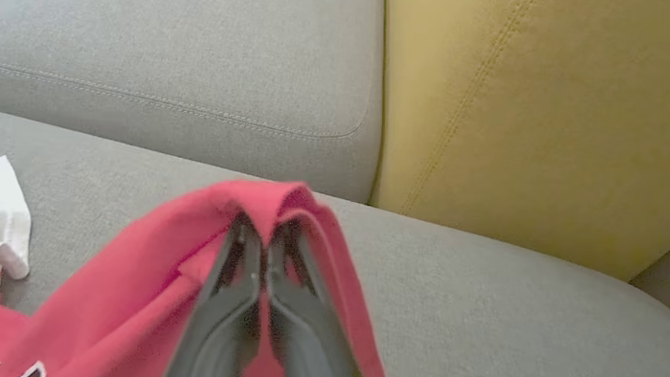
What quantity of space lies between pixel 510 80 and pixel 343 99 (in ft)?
0.72

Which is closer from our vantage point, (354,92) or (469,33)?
(469,33)

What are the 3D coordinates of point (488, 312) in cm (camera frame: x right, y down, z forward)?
(11.7, 9.6, 38.5)

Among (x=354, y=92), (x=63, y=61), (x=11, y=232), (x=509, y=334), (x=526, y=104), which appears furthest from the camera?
(x=354, y=92)

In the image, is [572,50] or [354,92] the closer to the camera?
[572,50]

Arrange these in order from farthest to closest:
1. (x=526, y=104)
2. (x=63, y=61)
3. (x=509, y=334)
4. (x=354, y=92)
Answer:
(x=354, y=92) > (x=63, y=61) > (x=526, y=104) > (x=509, y=334)

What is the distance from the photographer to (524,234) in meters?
0.54

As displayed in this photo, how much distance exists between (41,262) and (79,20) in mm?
384

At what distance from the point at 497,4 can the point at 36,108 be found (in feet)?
1.63

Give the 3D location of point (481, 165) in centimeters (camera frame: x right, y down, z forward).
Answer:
(14.1, -2.3, 48.6)

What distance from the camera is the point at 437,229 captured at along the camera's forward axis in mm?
469

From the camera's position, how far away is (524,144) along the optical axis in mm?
461

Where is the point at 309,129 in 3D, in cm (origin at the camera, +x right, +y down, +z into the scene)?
(-3.0, -6.8, 55.3)

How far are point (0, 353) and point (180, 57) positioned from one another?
41.4cm

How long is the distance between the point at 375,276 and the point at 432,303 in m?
0.05

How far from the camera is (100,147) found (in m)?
0.42

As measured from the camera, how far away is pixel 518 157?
1.549ft

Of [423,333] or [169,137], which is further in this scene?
[169,137]

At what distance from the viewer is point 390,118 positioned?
2.041 feet

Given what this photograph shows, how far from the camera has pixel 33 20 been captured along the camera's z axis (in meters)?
0.54

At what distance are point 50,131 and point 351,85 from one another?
36.4 cm

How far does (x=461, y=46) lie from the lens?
45.1cm

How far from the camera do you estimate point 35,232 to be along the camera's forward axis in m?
0.32
